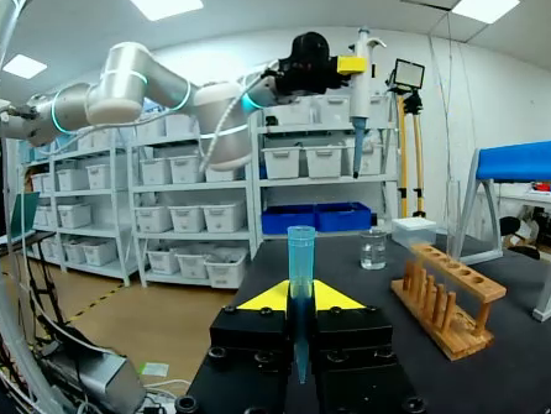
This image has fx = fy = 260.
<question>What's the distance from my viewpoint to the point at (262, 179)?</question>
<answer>82.6 inches</answer>
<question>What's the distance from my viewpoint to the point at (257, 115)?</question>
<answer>80.4 inches</answer>
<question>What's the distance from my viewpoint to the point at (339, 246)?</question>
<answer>30.9 inches</answer>
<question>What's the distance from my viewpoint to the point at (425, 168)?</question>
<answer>93.6 inches</answer>
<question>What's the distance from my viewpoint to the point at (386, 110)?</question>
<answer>73.6 inches</answer>
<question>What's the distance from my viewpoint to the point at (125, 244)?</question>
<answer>100.1 inches</answer>
